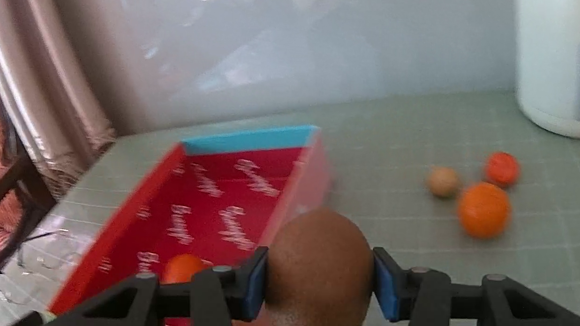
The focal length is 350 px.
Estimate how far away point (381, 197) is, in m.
0.30
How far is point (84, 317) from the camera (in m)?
0.06
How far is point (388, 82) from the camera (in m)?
0.46
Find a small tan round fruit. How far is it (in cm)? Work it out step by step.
Pixel: (442, 178)
Endpoints: (443, 167), (443, 198)
Apparent size = 198 - 167 = 31 px
Physical size ≈ 2.5 cm
Depth = focal length · physical size / apparent size = 350 · 2.5 / 31 = 28.2 cm
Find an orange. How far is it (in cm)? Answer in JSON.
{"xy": [484, 209], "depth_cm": 21.8}
